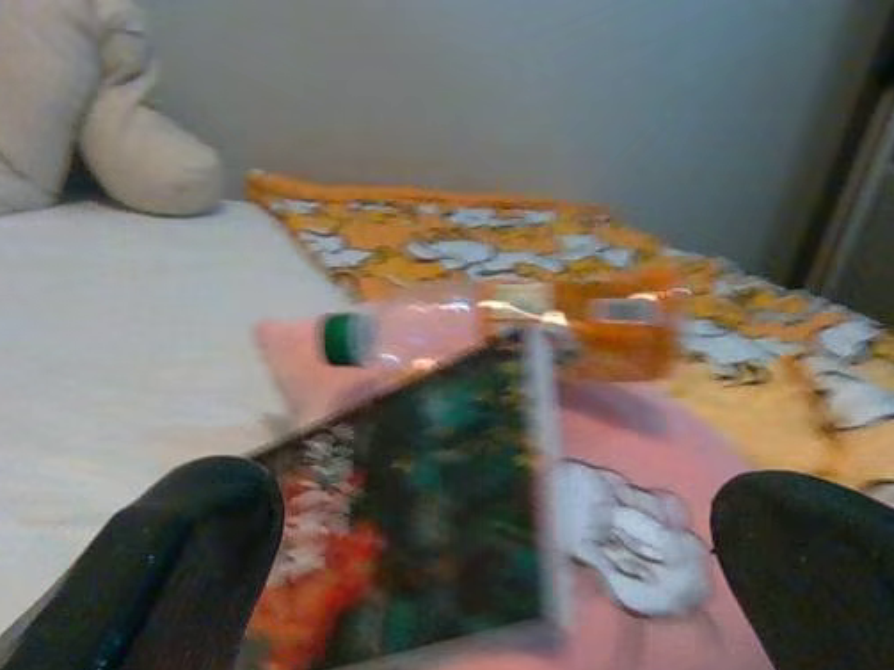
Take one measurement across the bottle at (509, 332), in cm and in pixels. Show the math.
True size ~ 17.1 cm
Edge pixels: (322, 347), (675, 319)
Apparent size = sqrt((675 - 322)**2 + (347 - 319)**2) = 354 px
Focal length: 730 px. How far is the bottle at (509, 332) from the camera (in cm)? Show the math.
Depth = focal length * true size / apparent size = 730 * 17.1 / 354 = 35.3 cm
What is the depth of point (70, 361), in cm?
62.1
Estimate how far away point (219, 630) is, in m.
0.082
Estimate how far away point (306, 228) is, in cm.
105.1
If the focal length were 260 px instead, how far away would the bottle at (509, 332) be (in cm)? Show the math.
Depth = focal length * true size / apparent size = 260 * 17.1 / 354 = 12.6 cm
